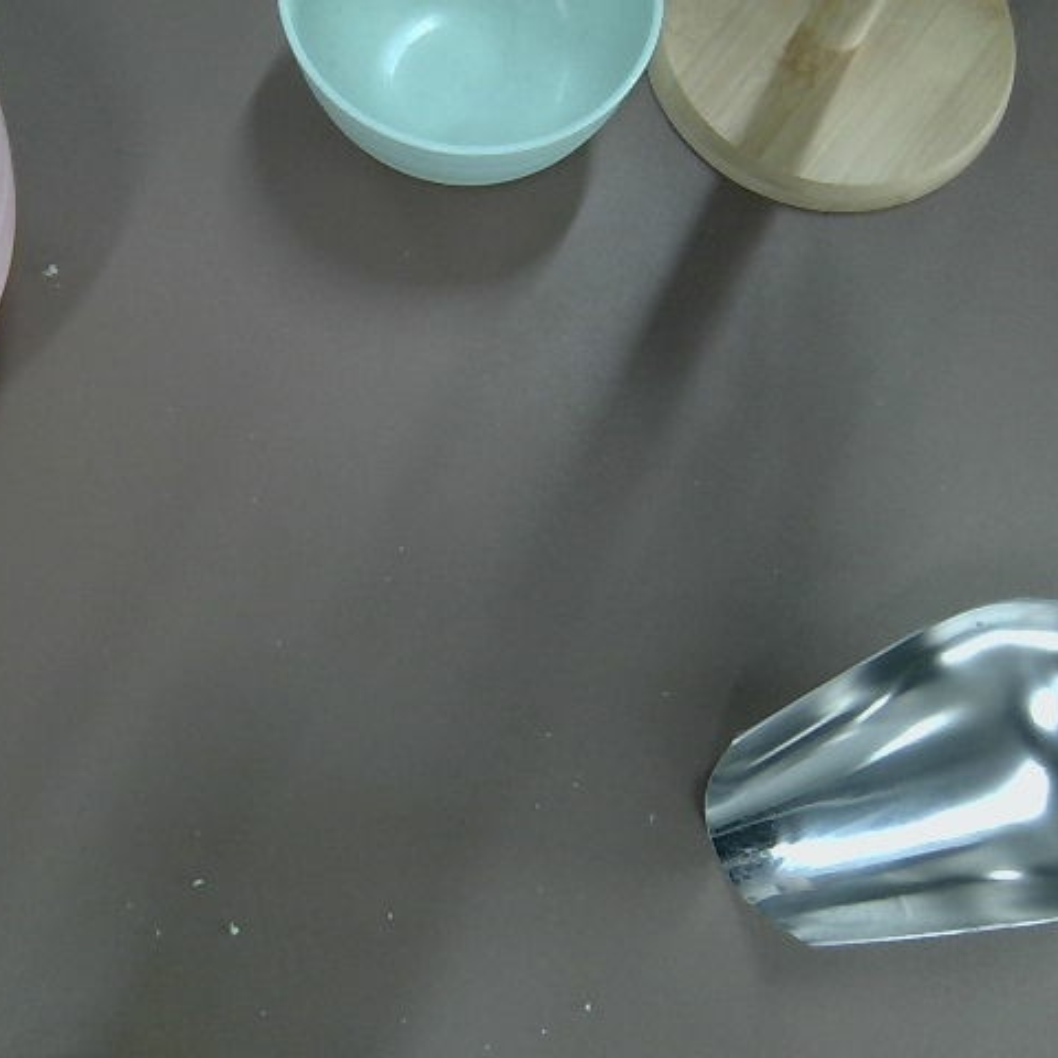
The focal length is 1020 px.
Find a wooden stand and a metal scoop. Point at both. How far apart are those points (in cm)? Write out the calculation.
Wooden stand: at (838, 91), depth ≈ 40.2 cm
Metal scoop: at (926, 796), depth ≈ 33.3 cm
Offset across the image ≈ 26.1 cm
Depth offset = 40.2 - 33.3 = 6.9 cm
Straight-line distance = √(offset across the image² + depth offset²) = √(26.1² + 6.9²) = 27.0 cm
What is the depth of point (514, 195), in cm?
40.0
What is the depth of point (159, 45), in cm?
41.1
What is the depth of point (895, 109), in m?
0.401
